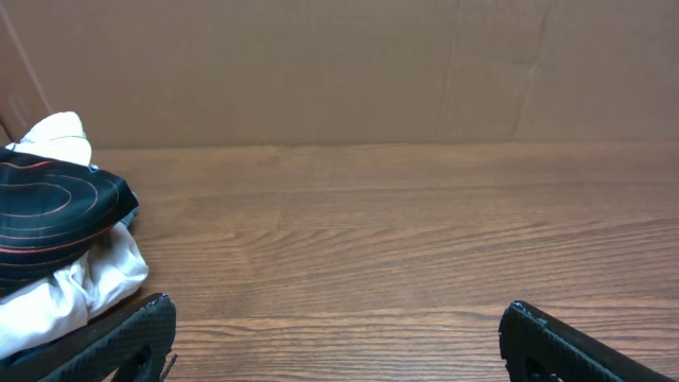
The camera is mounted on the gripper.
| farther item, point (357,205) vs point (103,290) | Point (357,205) |
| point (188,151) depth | 598 millimetres |
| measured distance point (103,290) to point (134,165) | 339 millimetres |
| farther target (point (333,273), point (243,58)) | Point (243,58) |
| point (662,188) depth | 491 millimetres |
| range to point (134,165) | 553 millimetres |
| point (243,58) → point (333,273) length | 384 millimetres |
